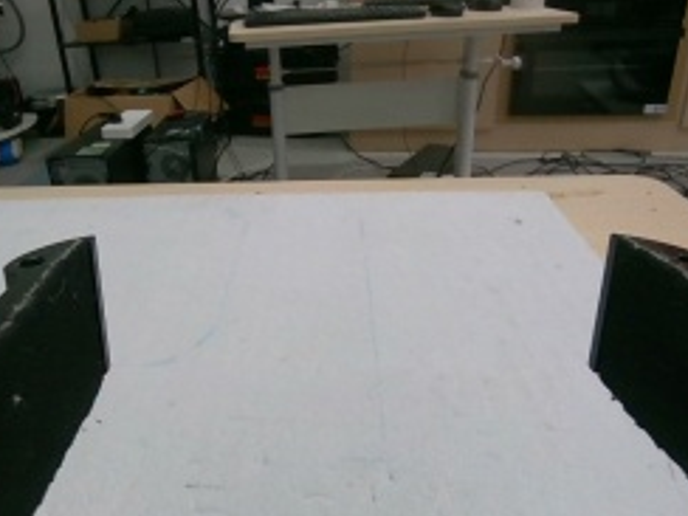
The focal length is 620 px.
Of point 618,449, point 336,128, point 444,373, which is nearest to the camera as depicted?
point 618,449

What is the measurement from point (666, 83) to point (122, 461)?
2.902m

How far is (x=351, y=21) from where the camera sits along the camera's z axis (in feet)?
4.981

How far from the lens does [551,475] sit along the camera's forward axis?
0.673 feet

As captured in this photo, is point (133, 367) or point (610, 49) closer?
point (133, 367)

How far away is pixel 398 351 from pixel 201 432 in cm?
9.1

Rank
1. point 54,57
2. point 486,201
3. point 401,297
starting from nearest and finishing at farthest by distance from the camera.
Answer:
point 401,297, point 486,201, point 54,57

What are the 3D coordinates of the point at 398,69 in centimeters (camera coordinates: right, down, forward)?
(23.0, -80.7, 263.0)

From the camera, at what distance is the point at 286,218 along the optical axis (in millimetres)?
393

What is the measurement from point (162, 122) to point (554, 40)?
1661mm

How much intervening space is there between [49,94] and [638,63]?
2918 mm

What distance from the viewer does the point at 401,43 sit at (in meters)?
2.590

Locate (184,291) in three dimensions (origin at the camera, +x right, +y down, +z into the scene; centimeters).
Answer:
(-8.2, 1.7, 31.0)

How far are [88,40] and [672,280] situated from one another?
3.393m

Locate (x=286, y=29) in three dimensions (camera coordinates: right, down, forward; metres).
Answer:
(-0.139, -0.545, 1.442)

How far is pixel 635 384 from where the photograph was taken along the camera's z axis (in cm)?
9.7

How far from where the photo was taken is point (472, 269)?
1.088ft

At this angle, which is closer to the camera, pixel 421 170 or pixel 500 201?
pixel 500 201

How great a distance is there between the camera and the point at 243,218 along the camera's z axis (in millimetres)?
394

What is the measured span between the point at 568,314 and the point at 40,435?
0.259 m

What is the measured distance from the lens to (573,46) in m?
2.603

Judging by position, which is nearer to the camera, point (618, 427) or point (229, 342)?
point (618, 427)

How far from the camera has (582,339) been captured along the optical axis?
0.899 feet
